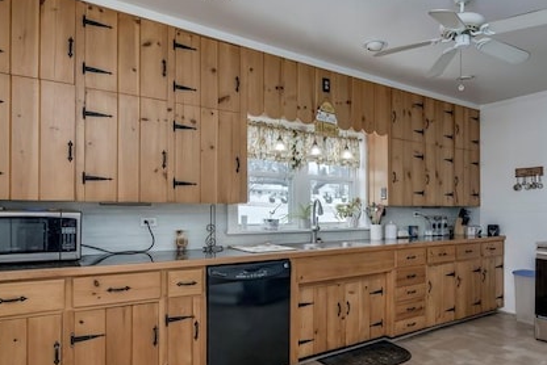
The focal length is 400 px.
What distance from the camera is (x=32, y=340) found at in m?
2.35

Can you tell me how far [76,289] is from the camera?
8.02ft

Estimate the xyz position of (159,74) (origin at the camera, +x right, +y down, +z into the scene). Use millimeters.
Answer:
(-777, -753, 3023)

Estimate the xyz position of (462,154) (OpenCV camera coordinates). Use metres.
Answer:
(2.39, -0.36, 4.84)

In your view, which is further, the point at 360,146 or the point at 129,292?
the point at 360,146

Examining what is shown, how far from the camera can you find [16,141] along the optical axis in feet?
8.54

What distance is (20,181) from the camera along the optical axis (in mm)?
2596

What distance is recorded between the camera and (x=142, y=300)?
260cm

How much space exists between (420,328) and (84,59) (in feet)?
12.0

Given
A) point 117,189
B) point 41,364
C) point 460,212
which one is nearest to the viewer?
point 41,364

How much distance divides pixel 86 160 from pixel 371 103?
2.63 metres

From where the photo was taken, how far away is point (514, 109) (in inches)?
184

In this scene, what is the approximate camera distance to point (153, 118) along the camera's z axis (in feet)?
9.77

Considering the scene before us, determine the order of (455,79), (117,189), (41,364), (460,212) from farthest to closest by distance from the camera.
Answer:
(460,212) > (455,79) > (117,189) > (41,364)

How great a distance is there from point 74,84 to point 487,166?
461 cm

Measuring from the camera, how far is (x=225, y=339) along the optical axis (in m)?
2.81

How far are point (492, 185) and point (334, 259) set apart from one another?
2848 millimetres

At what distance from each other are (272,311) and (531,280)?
10.1 feet

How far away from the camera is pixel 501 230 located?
15.5 ft

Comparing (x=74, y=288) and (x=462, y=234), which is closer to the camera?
(x=74, y=288)

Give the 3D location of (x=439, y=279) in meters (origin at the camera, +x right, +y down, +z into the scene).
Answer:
(1.77, 1.02, 4.01)

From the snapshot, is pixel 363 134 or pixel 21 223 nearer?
pixel 21 223

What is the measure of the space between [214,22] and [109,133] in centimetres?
113
